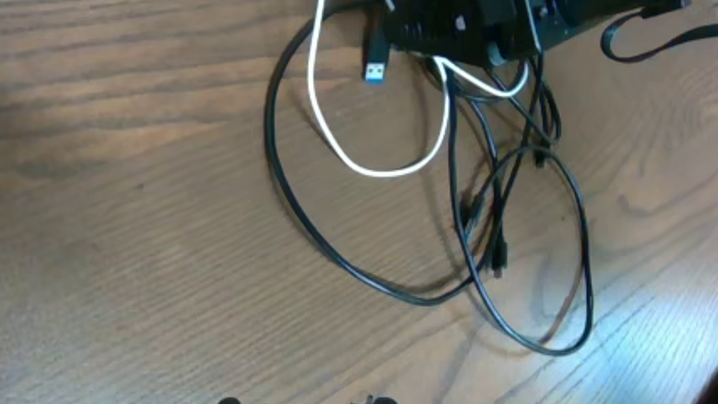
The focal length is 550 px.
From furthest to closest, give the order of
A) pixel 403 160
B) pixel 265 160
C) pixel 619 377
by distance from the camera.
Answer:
pixel 619 377 > pixel 403 160 > pixel 265 160

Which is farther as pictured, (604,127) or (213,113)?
(604,127)

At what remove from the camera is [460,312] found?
37.5cm

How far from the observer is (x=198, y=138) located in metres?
0.296

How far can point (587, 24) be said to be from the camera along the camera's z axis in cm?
27.5

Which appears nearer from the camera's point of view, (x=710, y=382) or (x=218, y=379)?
(x=218, y=379)

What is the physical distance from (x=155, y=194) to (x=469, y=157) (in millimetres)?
238

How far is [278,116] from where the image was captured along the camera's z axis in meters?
0.331

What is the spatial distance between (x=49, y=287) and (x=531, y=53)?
9.69 inches

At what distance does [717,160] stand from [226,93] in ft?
1.968

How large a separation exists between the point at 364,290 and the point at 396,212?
2.35 inches

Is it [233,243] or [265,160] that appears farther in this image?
[265,160]

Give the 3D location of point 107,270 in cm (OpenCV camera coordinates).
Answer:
(-12.0, 3.2, 25.0)

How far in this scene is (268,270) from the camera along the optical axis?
11.80 inches

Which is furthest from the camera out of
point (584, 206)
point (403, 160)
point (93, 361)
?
point (584, 206)

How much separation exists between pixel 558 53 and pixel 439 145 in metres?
0.201

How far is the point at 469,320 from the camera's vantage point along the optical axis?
14.85 inches

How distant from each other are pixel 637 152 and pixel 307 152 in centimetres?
38.4

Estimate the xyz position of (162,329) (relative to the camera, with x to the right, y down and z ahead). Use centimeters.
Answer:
(-9.6, 6.2, 25.7)

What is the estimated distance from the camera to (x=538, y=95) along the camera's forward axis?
486 millimetres

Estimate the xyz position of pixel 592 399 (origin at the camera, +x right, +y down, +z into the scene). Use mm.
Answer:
(180, 154, 431)

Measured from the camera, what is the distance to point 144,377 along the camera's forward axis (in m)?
0.246

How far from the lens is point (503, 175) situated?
439 millimetres
